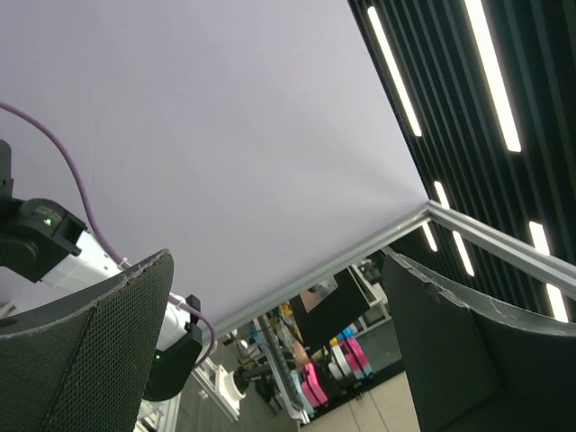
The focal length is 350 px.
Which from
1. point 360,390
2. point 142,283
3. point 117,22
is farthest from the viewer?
point 360,390

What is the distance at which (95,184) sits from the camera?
65.9 centimetres

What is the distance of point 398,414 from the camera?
13.851ft

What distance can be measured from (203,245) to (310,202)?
0.770 feet

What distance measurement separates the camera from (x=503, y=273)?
2.794 metres

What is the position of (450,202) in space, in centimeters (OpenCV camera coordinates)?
(131.0, -12.9, 285.3)

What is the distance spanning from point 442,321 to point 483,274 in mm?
3434

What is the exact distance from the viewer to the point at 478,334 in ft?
0.264

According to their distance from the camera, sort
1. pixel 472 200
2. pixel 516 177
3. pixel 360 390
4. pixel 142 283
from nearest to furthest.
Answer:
pixel 142 283 → pixel 516 177 → pixel 472 200 → pixel 360 390

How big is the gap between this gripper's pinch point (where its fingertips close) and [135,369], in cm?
6.6

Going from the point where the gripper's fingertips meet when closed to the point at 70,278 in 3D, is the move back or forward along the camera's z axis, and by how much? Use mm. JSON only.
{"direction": "forward", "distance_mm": 244}

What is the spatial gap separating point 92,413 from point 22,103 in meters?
0.695

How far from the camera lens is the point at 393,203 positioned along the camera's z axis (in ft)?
2.497

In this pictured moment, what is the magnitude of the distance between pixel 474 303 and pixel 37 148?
776 millimetres

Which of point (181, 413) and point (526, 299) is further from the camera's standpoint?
point (526, 299)

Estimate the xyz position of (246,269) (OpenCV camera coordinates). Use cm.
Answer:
(-9.2, 11.1, 76.0)

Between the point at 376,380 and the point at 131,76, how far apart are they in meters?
4.914

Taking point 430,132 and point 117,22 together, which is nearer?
point 117,22

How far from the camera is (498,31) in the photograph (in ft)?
5.550

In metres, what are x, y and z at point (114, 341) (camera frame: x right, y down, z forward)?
(-0.049, 0.035, 0.099)

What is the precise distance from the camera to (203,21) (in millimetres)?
591

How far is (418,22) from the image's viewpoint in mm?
2079

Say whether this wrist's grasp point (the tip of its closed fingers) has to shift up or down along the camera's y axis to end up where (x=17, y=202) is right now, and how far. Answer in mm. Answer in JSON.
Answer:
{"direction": "up", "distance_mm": 36}

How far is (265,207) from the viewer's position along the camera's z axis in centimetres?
71.8

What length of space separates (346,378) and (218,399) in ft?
11.592

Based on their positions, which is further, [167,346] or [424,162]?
[424,162]

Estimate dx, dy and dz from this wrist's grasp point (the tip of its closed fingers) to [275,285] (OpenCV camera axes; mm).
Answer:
(-26, 132, 636)
